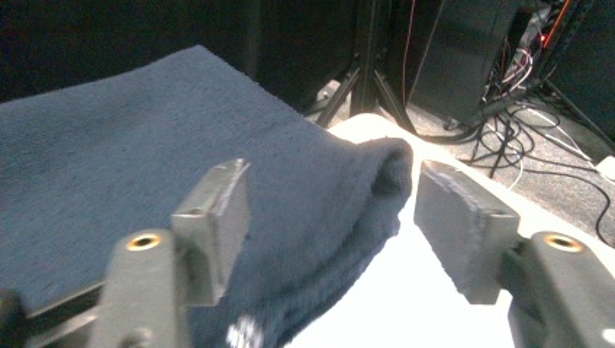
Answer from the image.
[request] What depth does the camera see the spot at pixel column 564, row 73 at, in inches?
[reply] 56.0
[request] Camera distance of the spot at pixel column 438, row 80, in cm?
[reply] 141.2
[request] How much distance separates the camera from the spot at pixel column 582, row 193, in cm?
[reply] 118.9
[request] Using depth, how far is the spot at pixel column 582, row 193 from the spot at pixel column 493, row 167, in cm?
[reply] 31.3
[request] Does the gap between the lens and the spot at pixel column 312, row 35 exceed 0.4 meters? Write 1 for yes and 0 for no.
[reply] 1
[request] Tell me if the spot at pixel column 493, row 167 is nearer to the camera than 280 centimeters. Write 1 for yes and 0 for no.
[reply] 1
